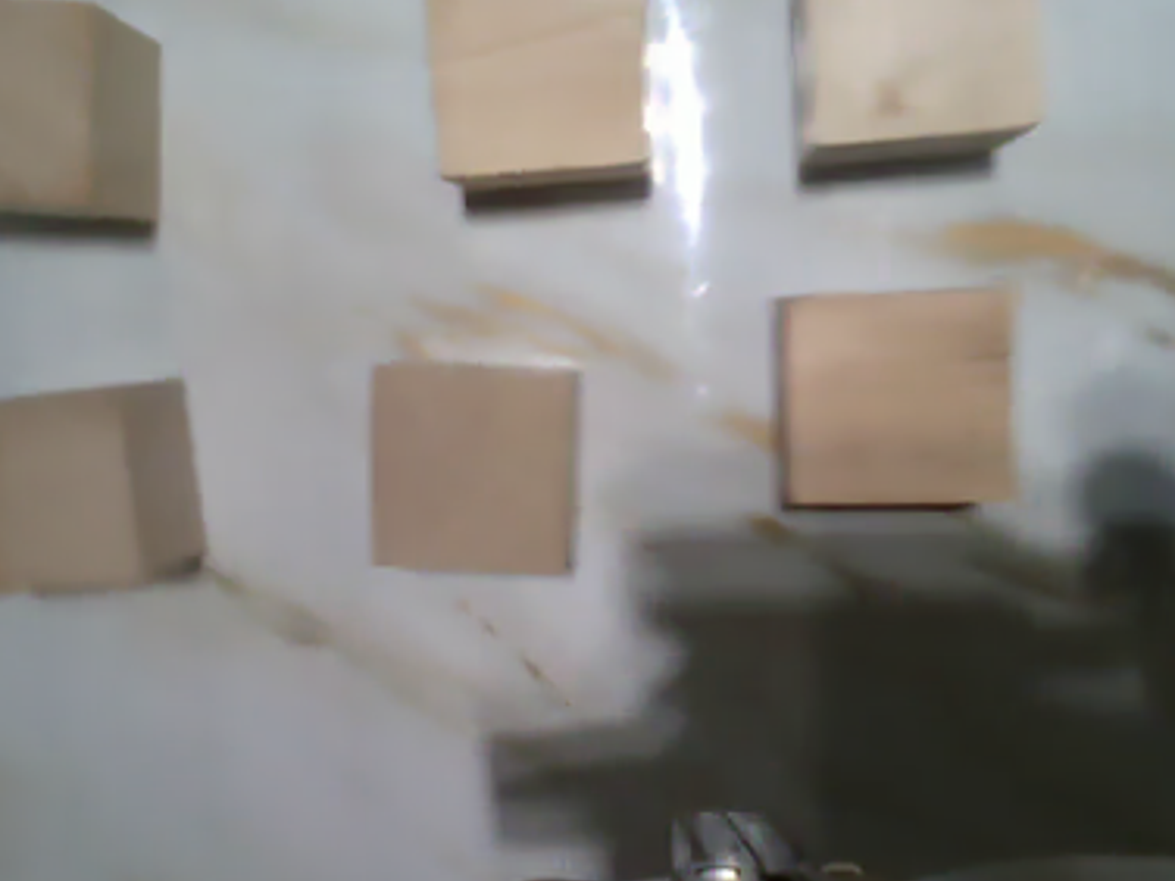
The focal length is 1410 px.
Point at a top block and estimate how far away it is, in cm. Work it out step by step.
Location: (539, 17)
Edge pixels: (434, 74), (643, 70)
Size in the image = sqrt((643 - 434)^2 + (74 - 70)^2) = 209 px
Physical size: about 4.8 cm
Distance from the camera = focal length * physical size / size in the image = 1410 * 4.8 / 209 = 32.4 cm
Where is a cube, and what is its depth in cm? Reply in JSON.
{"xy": [23, 70], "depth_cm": 33.9}
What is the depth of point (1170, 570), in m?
0.37
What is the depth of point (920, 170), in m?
0.36
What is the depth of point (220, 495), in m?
0.40
